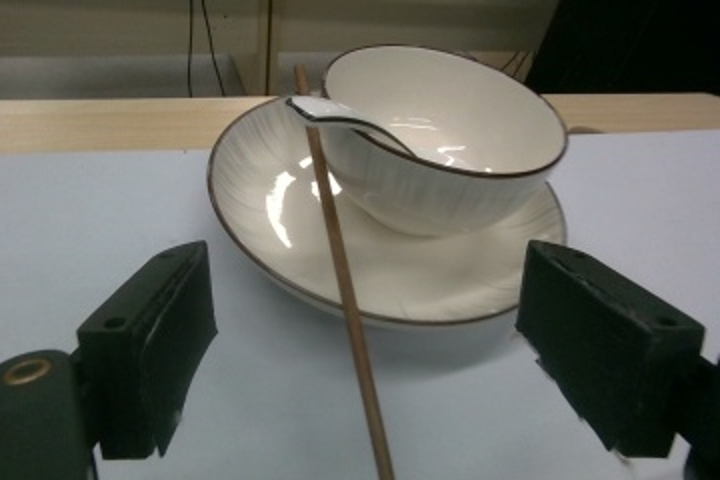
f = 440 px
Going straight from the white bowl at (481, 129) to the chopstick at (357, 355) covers 14.9 centimetres.
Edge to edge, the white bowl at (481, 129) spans 10.9 centimetres.
